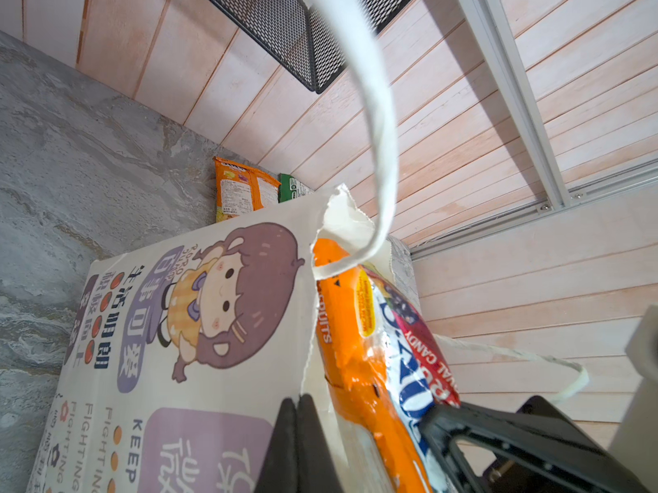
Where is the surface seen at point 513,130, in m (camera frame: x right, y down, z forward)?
(0.324, -0.194, 0.540)

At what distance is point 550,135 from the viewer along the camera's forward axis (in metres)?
0.56

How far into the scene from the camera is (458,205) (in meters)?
0.74

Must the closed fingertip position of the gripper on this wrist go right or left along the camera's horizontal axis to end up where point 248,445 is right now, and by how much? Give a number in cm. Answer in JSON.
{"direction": "left", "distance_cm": 1.7}

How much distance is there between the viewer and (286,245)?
0.400 feet

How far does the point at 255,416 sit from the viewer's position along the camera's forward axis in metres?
0.09

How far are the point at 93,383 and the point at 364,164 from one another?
51.5 cm

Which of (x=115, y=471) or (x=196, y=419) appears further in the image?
(x=115, y=471)

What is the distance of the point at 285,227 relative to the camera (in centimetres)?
12.7

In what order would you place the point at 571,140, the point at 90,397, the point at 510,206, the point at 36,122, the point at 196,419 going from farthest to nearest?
the point at 510,206 > the point at 571,140 > the point at 36,122 > the point at 90,397 > the point at 196,419

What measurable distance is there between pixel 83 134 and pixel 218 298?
1.125 ft

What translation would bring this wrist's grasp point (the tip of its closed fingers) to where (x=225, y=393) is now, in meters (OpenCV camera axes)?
(-0.030, 0.002, 0.010)

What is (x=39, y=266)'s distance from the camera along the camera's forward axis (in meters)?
0.24

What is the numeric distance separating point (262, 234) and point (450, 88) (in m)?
0.44

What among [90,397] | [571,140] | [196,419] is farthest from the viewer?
[571,140]

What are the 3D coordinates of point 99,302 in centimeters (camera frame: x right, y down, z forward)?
(-18.4, 4.3, 20.1)

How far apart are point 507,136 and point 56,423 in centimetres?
71.7

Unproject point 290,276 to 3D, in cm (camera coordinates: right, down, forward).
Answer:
(-1.6, 1.2, 11.2)

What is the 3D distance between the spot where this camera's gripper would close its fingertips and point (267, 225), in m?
0.08

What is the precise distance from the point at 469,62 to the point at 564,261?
53.5 centimetres

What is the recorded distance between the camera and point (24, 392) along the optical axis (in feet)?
0.69

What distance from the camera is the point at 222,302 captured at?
125mm

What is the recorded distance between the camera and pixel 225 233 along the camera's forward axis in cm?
14.8

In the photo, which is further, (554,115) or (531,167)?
(531,167)

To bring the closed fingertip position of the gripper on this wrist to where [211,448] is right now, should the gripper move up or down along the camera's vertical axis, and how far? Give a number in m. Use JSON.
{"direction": "down", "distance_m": 0.019}

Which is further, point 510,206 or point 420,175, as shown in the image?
point 510,206

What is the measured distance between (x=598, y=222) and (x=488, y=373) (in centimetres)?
41.1
